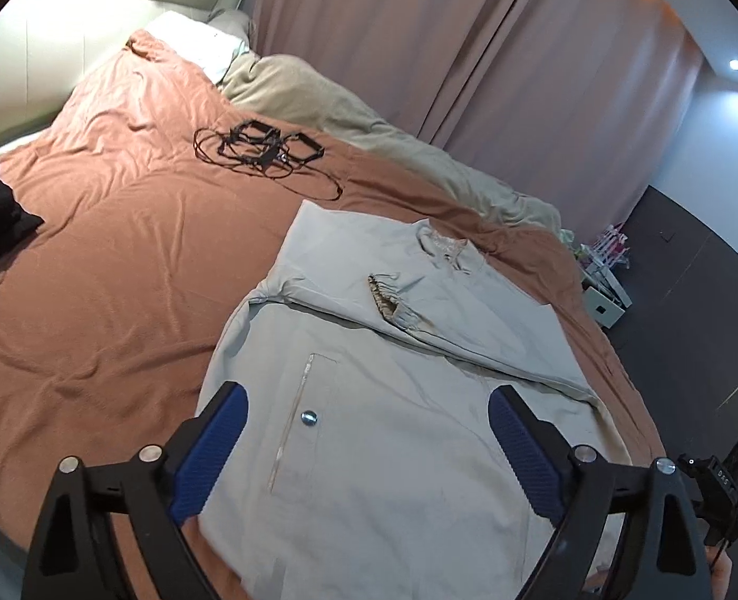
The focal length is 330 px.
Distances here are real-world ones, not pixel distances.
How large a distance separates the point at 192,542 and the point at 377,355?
29.1 centimetres

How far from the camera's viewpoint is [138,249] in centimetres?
34.9

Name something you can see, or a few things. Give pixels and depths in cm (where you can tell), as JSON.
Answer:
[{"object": "rust-brown bedspread", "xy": [104, 268], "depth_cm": 29.8}, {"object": "gathered cuff", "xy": [391, 302], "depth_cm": 47.8}, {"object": "collar", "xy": [442, 244]}, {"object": "beige blanket", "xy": [347, 126], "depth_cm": 102.0}, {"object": "pale grey-green zip jacket", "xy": [394, 405], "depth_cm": 33.5}]

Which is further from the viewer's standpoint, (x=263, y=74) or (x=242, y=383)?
(x=263, y=74)

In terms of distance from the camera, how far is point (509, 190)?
3.983 ft

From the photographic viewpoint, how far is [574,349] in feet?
2.250

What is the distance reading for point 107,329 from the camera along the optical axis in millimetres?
250

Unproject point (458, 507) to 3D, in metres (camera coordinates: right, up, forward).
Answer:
(0.088, -0.202, 0.260)

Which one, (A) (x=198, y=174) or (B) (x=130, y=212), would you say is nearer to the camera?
(B) (x=130, y=212)

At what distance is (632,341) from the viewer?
140.2 cm

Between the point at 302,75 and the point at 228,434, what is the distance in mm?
1200

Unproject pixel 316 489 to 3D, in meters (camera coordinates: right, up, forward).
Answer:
(-0.043, -0.155, 0.231)

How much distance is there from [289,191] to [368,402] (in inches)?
19.91

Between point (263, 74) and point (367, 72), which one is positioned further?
point (367, 72)

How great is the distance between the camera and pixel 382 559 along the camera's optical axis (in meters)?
0.204

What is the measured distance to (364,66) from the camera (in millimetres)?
1312

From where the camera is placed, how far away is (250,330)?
1.093 ft

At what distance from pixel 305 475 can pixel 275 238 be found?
0.380 metres
